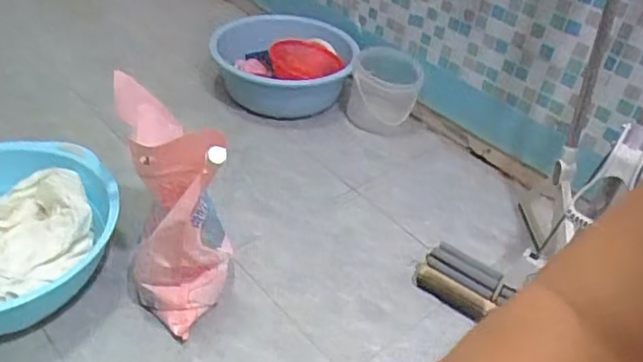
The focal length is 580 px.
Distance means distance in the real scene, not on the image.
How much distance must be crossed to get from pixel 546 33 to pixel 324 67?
64.3 centimetres

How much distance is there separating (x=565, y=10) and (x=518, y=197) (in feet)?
1.233

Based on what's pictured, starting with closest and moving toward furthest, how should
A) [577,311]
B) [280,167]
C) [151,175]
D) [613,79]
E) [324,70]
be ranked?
[577,311] < [151,175] < [613,79] < [280,167] < [324,70]

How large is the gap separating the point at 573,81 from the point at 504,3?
0.684 ft

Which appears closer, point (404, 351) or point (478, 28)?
point (404, 351)

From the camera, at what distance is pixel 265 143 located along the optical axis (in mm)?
1344

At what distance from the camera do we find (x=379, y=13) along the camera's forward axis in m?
1.459

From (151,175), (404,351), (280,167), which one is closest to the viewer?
(151,175)

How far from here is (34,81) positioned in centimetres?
136.8

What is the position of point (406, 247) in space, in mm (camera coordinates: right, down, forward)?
(158, 123, 1071)

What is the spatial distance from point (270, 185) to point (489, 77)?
20.86 inches

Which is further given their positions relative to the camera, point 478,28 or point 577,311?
point 478,28

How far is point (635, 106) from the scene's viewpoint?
99.1 cm

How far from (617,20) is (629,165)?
0.986 feet

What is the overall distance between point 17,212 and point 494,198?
892mm

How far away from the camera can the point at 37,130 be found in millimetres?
1354

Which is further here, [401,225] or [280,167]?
[280,167]

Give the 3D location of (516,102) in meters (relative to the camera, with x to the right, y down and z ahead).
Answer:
(0.405, -0.164, 1.199)

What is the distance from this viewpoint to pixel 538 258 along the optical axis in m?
0.879

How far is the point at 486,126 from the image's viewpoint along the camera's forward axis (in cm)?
128.7

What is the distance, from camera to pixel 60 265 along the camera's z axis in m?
0.847

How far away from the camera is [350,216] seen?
3.714 ft

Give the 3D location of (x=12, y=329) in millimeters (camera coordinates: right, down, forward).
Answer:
(-434, 209, 812)
